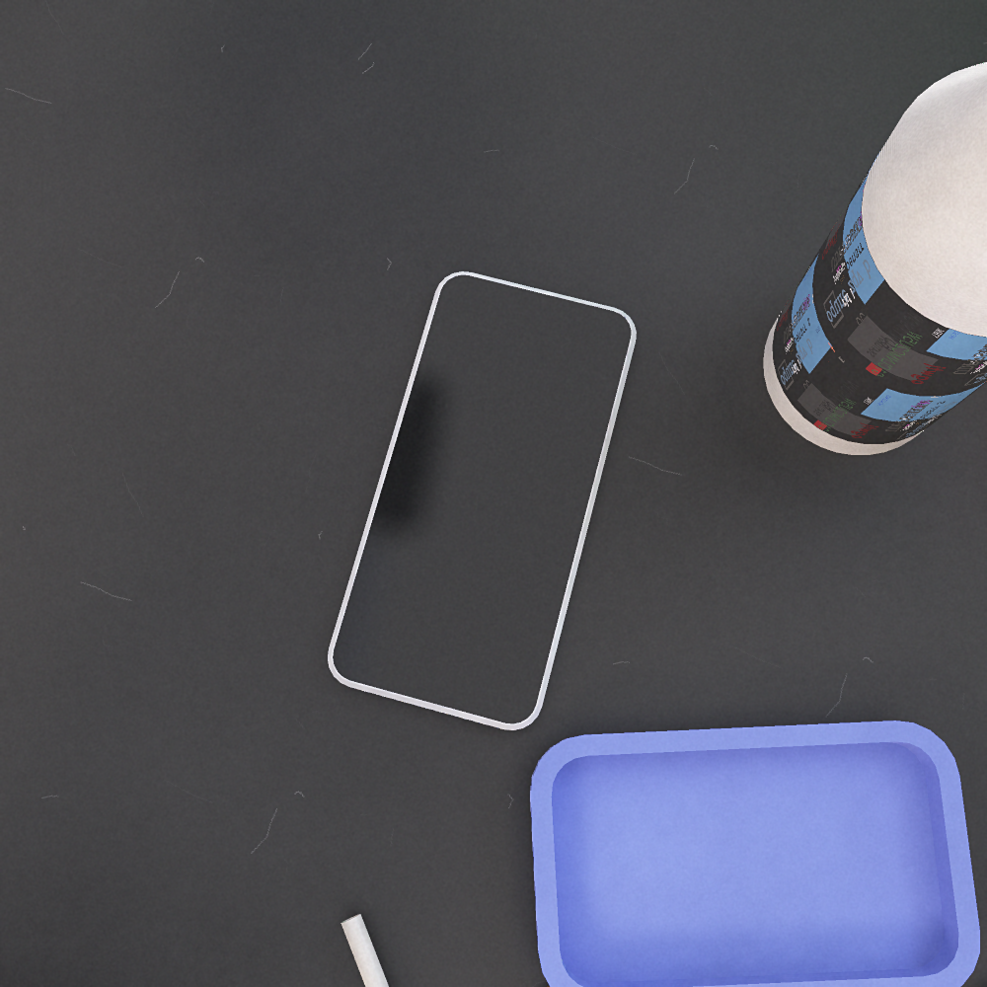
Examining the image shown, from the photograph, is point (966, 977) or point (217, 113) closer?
point (966, 977)

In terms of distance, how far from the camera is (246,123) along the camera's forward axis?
43.5 cm

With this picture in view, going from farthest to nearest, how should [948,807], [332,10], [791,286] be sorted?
[332,10], [791,286], [948,807]

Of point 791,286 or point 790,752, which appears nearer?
point 790,752

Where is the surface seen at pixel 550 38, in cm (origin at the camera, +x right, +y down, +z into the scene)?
(2.2, -17.5, 44.1)

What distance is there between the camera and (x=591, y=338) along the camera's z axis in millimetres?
405

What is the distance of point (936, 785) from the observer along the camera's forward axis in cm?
36.5

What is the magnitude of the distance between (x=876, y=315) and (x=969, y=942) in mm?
196

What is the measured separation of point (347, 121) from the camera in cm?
43.4

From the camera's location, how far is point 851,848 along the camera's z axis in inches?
14.53

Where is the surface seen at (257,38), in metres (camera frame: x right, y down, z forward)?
(-0.091, -0.176, 0.443)

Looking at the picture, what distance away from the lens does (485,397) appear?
1.316 ft

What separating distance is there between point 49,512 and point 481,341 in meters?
0.164

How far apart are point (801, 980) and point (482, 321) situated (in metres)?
0.239

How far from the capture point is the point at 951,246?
0.869 feet

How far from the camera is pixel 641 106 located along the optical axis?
43.4 cm

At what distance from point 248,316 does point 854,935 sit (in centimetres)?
29.4
